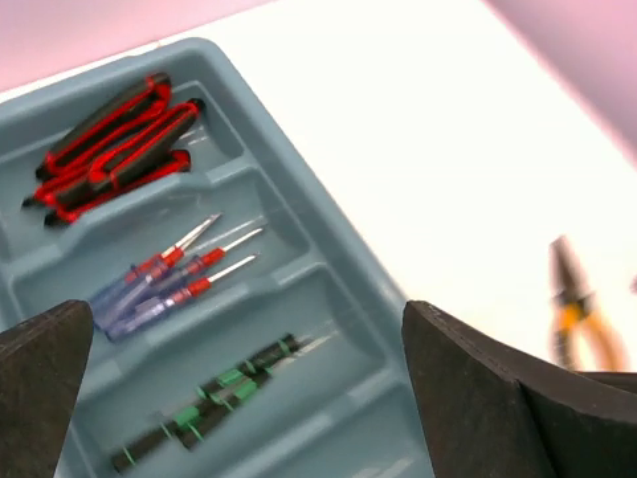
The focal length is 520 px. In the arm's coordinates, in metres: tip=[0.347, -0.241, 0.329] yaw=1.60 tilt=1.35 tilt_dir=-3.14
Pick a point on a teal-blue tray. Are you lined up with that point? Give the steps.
Teal-blue tray: pixel (317, 477)
Spot straight below the gripper: (224, 443)
Offset right in the picture: about 0.075 m
Offset up in the picture: about -0.027 m
Picture right, in the arm's axes = (cos(yaw), sin(yaw)) = (cos(1.60), sin(1.60)) = (-0.029, 1.000)
Picture up, in the arm's axes = (-sin(yaw), cos(yaw)) = (-1.000, -0.029)
Move = offset right * picture right + offset up * picture up = 0.075 * (-0.029, 1.000) + (-0.027) * (-1.000, -0.029) = (0.025, 0.076) m
Goal = tip + move = (0.347, -0.241) + (0.025, 0.076) = (0.372, -0.165) m
Length of the move = sqrt(0.025^2 + 0.076^2) = 0.080 m
Lined up (within 0.02 m)? 0.080 >= 0.02, so no
